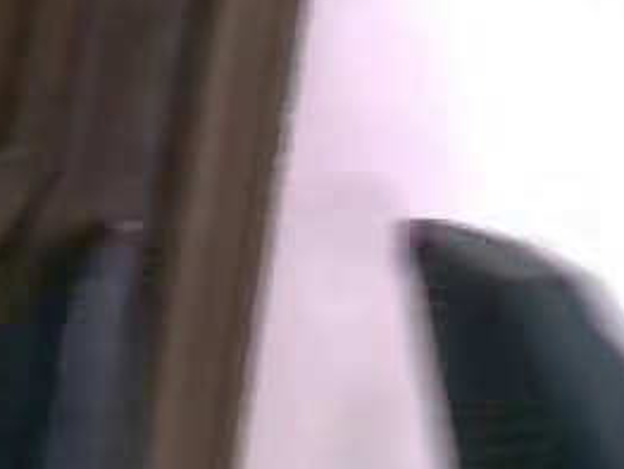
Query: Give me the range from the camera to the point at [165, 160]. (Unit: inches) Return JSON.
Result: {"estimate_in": 4}
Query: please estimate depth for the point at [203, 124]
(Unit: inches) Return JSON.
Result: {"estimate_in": 4}
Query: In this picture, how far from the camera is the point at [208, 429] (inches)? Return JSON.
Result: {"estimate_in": 4}
